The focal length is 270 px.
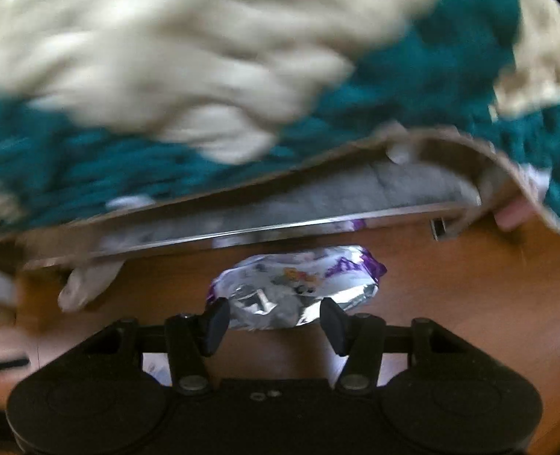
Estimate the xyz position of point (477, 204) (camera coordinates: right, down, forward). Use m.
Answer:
(0.186, -0.023, 0.208)

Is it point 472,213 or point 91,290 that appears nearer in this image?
point 472,213

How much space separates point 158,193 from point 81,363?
0.08 m

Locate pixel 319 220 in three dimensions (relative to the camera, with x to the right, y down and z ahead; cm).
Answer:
(3.1, -0.6, 21.2)

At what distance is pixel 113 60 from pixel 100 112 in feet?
0.06

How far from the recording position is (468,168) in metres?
0.20

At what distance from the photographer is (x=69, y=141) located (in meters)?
0.06

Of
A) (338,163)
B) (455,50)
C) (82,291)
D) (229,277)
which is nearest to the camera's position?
(455,50)

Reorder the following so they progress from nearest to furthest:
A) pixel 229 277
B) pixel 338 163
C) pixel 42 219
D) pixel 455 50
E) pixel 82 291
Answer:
1. pixel 455 50
2. pixel 42 219
3. pixel 338 163
4. pixel 229 277
5. pixel 82 291

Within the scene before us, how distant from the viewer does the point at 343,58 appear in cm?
6.1

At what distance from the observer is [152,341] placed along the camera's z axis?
0.08 metres

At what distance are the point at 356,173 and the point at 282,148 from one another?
0.13 meters

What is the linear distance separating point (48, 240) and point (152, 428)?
1.096ft

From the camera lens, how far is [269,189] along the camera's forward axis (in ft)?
0.73

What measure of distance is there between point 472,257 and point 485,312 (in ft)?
0.24

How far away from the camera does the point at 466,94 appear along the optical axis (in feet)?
0.27

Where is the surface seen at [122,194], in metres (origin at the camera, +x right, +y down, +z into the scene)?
(-0.071, -0.016, 0.108)

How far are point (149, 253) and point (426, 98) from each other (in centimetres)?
25.7

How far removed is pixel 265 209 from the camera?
0.22 meters

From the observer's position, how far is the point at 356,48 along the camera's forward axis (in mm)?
57

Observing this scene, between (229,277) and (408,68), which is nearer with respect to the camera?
(408,68)

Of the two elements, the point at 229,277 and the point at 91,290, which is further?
the point at 91,290

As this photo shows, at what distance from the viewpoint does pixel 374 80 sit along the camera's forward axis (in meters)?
0.07
